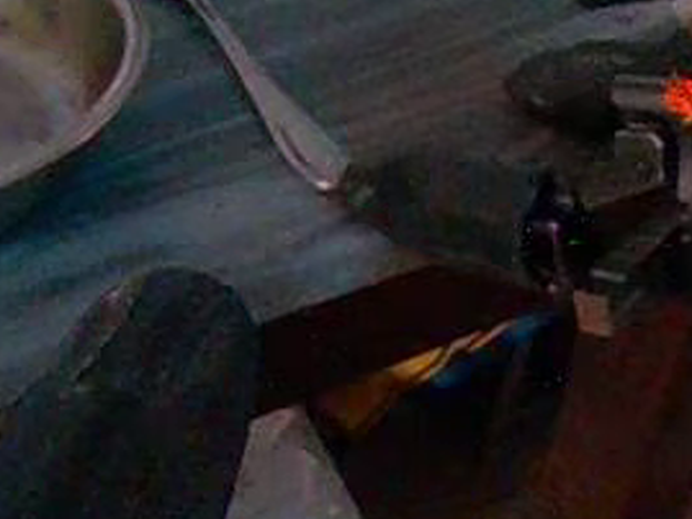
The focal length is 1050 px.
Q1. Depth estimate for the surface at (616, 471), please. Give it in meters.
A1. 0.539 meters or so.

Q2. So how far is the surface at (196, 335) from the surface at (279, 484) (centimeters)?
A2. That's roughly 70.9 centimeters.

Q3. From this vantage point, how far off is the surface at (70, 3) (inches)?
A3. The camera is 12.6 inches from the surface at (70, 3).

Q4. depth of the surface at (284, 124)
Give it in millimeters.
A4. That's 310 millimeters.

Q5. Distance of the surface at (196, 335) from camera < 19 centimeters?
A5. Yep.

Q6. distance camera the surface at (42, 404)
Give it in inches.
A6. Maybe 3.1 inches.

